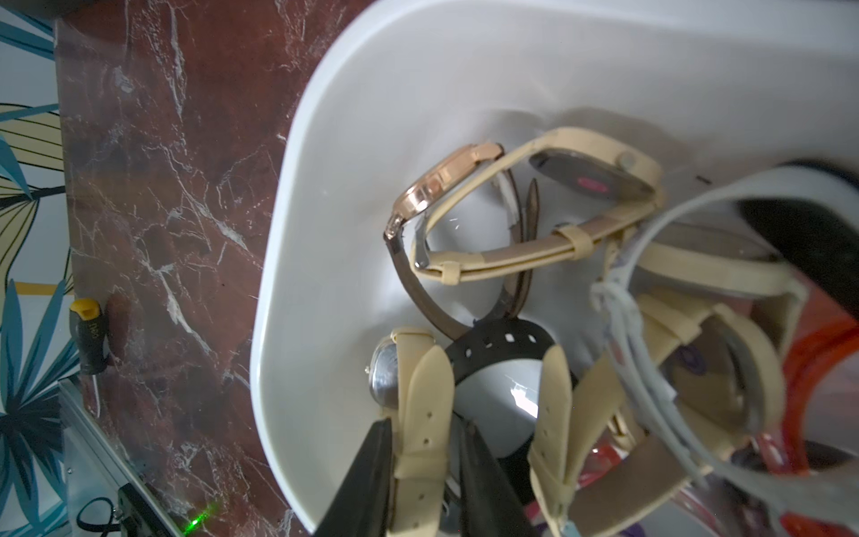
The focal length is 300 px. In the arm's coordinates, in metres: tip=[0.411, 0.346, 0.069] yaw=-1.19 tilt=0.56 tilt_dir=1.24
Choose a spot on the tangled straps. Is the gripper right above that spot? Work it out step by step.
Tangled straps: pixel (673, 320)
Spot straight below the gripper: (469, 370)
Error right in the picture ≈ 0.064 m
Error up in the picture ≈ 0.039 m
Picture right, in the arm's axes = (cos(yaw), sin(yaw)) = (cos(-1.19), sin(-1.19)) = (0.372, -0.928)
Picture up, in the arm's axes = (-sin(yaw), cos(yaw)) = (0.928, 0.372)
Move = error right × picture right + error up × picture up = 0.064 × (0.372, -0.928) + 0.039 × (0.928, 0.372) = (0.060, -0.045) m
Target = tip + move = (0.411, 0.346) + (0.060, -0.045) = (0.471, 0.301) m
Length of the move = √(0.060² + (-0.045)²) = 0.075 m
Lined up (within 0.02 m)? 0.075 ≥ 0.02, so no
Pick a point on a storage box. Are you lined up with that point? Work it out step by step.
Storage box: pixel (325, 139)
Spot straight below the gripper: (469, 370)
Error right in the picture ≈ -0.028 m
Error up in the picture ≈ 0.084 m
Picture right, in the arm's axes = (cos(yaw), sin(yaw)) = (cos(-1.19), sin(-1.19)) = (0.372, -0.928)
Picture up, in the arm's axes = (-sin(yaw), cos(yaw)) = (0.928, 0.372)
Move = error right × picture right + error up × picture up = -0.028 × (0.372, -0.928) + 0.084 × (0.928, 0.372) = (0.068, 0.057) m
Target = tip + move = (0.411, 0.346) + (0.068, 0.057) = (0.479, 0.403) m
Length of the move = √(0.068² + 0.057²) = 0.089 m
Lined up (within 0.02 m)? 0.089 ≥ 0.02, so no
